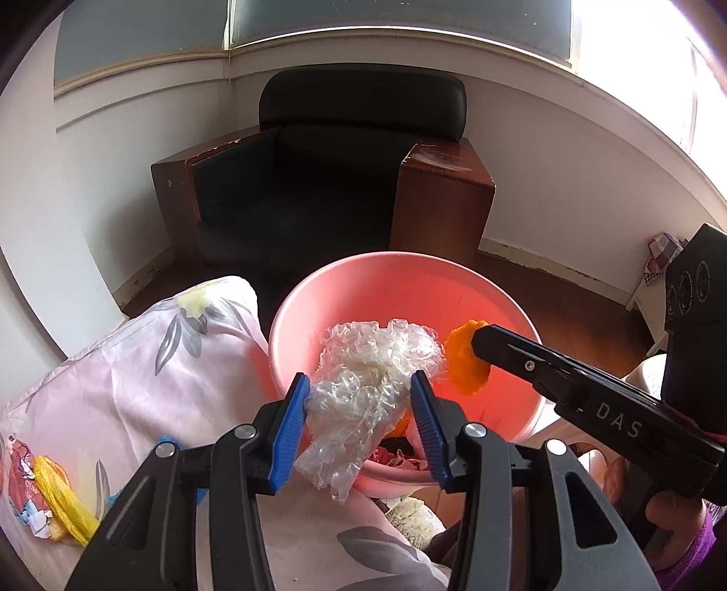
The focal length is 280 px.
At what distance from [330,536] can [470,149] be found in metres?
0.937

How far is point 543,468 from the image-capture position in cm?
5.8

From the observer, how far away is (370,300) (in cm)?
30.5

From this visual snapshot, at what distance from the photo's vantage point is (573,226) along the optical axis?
1.001m

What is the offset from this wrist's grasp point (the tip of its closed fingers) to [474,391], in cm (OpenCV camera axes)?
(7.3, 1.9, 3.4)

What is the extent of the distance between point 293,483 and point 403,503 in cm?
44.7

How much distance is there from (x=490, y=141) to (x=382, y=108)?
467mm

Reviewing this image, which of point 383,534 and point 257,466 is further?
point 383,534

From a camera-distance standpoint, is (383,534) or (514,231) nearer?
(383,534)

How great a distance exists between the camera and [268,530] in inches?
5.11

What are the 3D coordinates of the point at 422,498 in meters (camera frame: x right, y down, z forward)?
(0.146, 0.452, 0.544)

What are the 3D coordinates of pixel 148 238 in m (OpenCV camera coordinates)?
(-0.962, -0.314, 0.966)

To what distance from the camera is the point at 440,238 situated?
1.720ft

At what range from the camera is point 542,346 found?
12.2 centimetres

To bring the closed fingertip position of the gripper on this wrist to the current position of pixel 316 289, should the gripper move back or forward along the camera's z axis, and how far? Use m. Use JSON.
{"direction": "forward", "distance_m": 0.125}

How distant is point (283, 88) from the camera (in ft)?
2.724

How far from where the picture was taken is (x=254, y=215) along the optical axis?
0.702 meters

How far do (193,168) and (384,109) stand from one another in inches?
26.11

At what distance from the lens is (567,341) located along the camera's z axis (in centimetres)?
89.4

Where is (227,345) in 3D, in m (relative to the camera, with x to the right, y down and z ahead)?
(-0.118, 0.033, 0.227)

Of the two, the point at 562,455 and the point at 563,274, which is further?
the point at 563,274

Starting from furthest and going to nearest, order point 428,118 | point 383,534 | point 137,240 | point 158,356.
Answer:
point 137,240, point 428,118, point 158,356, point 383,534

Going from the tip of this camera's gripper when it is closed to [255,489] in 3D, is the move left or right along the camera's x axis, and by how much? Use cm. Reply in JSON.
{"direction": "left", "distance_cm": 2.9}

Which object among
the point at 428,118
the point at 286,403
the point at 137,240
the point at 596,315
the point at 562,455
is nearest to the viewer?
the point at 562,455

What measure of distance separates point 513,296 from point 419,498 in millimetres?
888

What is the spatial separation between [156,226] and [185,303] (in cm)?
112.9

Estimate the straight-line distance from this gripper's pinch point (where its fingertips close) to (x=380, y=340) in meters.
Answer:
0.022
